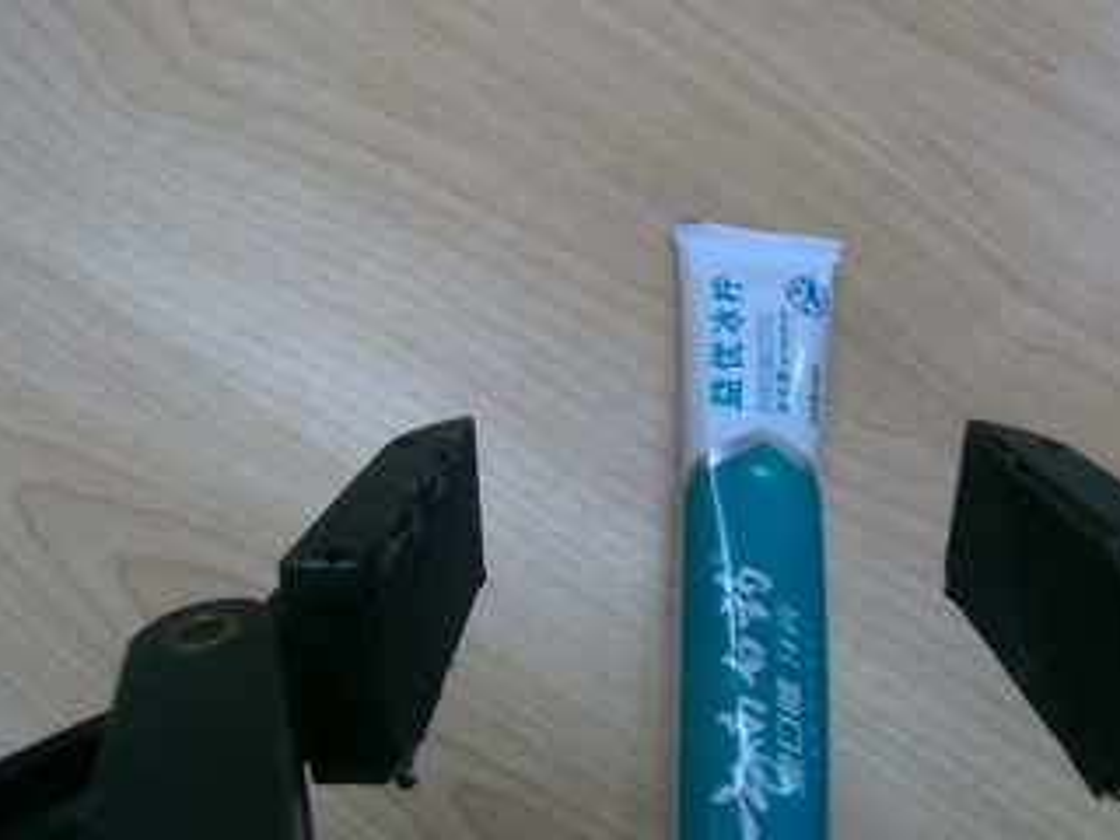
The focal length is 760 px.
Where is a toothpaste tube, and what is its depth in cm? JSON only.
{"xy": [757, 274], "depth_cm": 20.2}
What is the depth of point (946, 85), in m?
0.251
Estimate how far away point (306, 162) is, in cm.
20.5
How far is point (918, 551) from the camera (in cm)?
19.7
